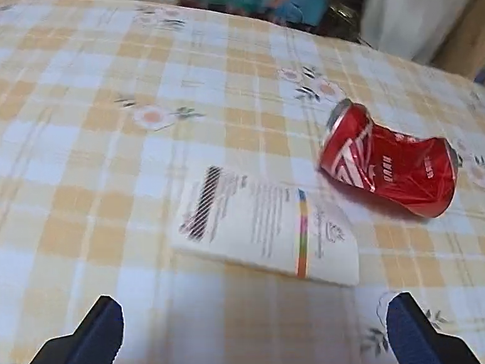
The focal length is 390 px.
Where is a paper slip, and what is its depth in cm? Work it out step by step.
Pixel: (266, 233)
Endpoints: (181, 203), (356, 245)
Size in the image = √((356 − 181)² + (245 − 203)²) = 180 px
Physical size ≈ 11.0 cm
Distance from the camera = focal length × physical size / size in the image = 390 × 11.0 / 180 = 23.8 cm
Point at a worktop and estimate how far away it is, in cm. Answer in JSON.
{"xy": [4, 165], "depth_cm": 22.0}
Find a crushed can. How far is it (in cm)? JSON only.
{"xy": [387, 169], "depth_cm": 25.5}
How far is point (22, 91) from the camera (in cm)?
26.9
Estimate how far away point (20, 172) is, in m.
0.220
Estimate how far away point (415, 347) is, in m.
0.087
